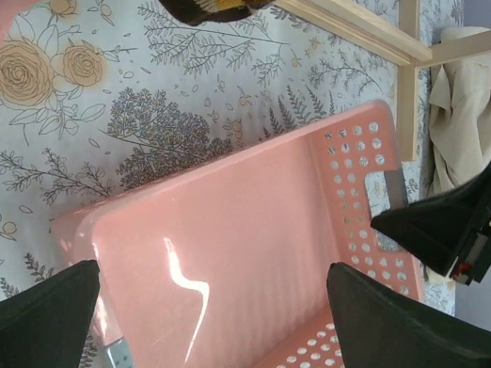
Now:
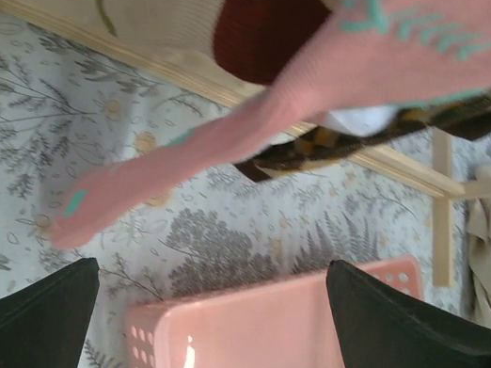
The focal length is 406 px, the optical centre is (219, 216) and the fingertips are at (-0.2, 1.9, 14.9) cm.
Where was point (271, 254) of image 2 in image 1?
[231, 138]
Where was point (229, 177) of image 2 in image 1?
[176, 46]
